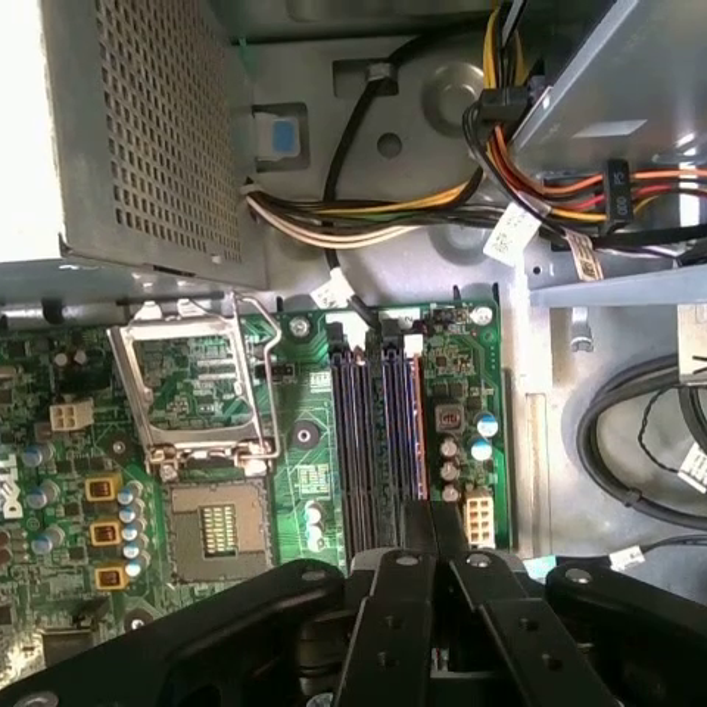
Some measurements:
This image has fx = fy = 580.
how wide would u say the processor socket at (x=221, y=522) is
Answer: 1.5 inches
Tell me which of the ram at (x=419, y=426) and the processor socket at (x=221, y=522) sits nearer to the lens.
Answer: The ram
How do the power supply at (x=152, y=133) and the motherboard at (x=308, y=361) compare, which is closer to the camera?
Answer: The power supply
